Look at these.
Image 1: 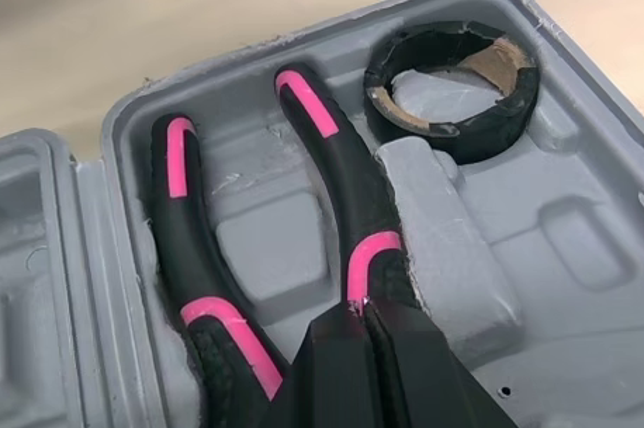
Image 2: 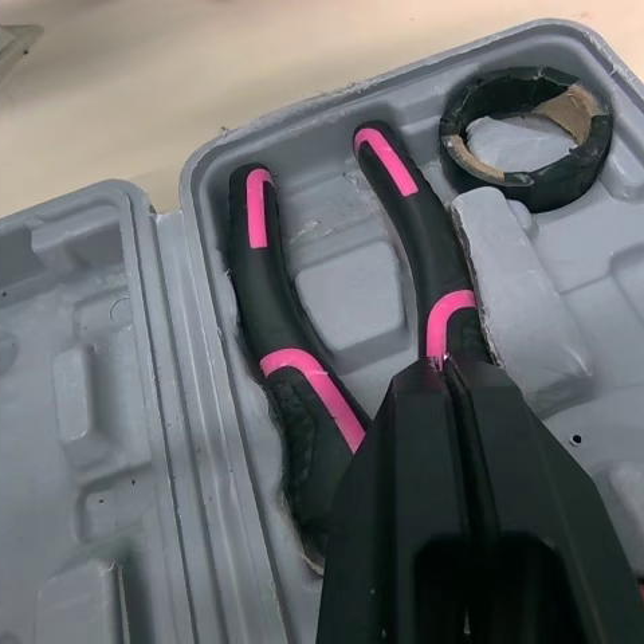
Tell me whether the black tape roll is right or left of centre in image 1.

right

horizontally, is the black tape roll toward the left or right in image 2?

right

